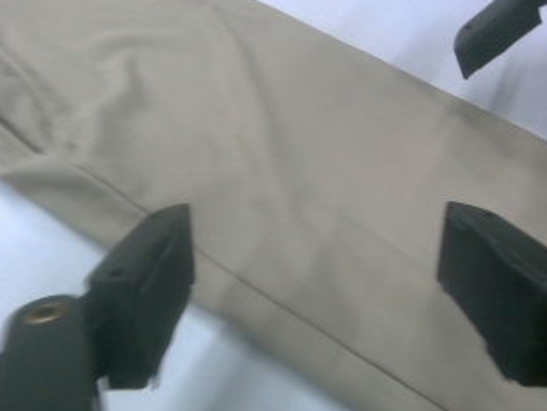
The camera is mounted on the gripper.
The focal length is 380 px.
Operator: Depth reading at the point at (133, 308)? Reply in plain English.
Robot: 6.3cm.
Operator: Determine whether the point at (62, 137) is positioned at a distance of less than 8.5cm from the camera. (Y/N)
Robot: N
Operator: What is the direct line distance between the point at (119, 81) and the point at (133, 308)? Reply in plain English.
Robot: Approximately 17.3cm.
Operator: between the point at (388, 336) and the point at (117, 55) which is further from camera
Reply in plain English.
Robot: The point at (117, 55) is further.
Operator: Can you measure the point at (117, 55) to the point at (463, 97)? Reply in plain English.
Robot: About 20.0cm apart.
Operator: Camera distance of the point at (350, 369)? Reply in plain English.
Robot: Estimated at 12.7cm.
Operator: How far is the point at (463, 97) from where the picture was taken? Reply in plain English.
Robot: I'd estimate 21.4cm.
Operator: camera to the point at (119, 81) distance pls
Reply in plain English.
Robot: Maybe 20.3cm.
